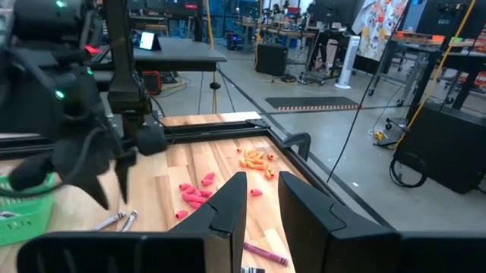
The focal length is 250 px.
### What's the range from the camera to the pinkish-red crayon seen at (250, 247) (mm)?
383

